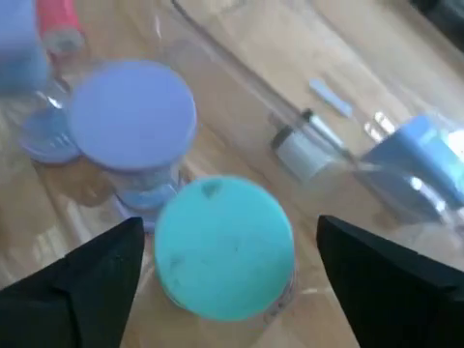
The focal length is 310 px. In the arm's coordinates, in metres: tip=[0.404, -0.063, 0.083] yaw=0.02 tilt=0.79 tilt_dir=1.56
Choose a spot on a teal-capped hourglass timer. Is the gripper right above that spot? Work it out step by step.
Teal-capped hourglass timer: at (222, 247)
Where the gripper would land: (237, 227)
Gap right in the image ≈ -0.007 m
Gap up in the image ≈ -0.010 m
Image right, in the arm's axes = (cos(yaw), sin(yaw)) = (cos(0.02), sin(0.02)) = (1.000, 0.020)
Image up, in the arm's axes = (-sin(yaw), cos(yaw)) = (-0.020, 1.000)
Move = gap right × image right + gap up × image up = -0.007 × (1.000, 0.020) + (-0.010) × (-0.020, 1.000) = (-0.007, -0.010) m
Goal = tip + move = (0.404, -0.063) + (-0.007, -0.010) = (0.397, -0.073) m
Distance to move = √((-0.007)² + (-0.010)²) = 0.012 m
Lined up (within 0.02 m)? 0.012 < 0.02, so yes
